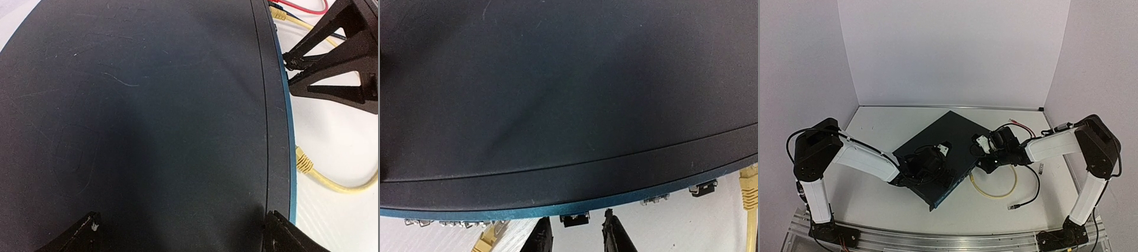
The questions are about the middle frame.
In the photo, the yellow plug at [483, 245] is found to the left of the gripper.
